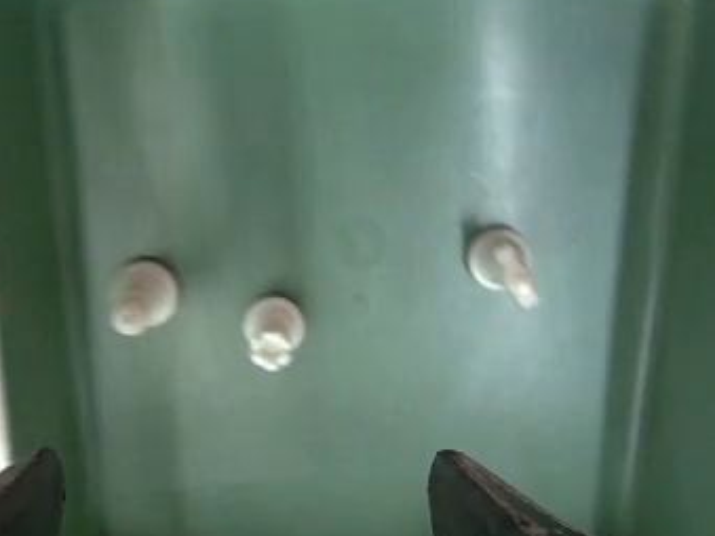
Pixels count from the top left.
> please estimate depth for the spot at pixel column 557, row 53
0.237m
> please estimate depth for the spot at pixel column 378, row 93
0.236m
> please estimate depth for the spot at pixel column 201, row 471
0.258m
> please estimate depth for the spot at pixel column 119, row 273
0.240m
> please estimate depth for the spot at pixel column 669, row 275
0.248m
